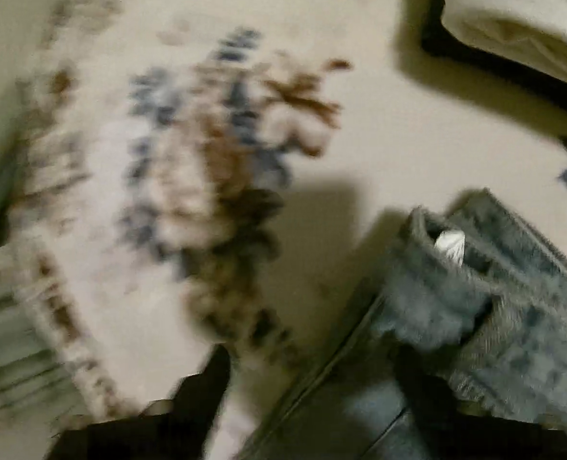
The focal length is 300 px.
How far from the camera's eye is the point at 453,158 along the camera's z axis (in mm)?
120

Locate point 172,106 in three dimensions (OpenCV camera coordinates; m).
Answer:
(-0.080, -0.090, 0.189)

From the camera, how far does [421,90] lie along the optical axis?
12.5 centimetres

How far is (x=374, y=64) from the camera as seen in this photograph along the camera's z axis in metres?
0.134

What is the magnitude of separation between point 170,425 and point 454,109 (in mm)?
167

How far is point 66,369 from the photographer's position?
10.34 inches

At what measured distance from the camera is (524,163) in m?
0.104

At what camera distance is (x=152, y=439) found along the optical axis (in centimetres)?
5.4

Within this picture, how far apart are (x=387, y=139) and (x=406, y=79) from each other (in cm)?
3.5

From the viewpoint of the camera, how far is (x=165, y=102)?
0.192m

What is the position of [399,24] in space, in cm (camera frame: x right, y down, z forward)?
(5.9, -11.7, 12.5)

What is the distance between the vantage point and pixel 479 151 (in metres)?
0.114

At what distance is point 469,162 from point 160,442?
0.158 meters

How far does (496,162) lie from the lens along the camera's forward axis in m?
0.110

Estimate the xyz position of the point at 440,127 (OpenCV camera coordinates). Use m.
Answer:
(0.073, -0.052, 0.122)
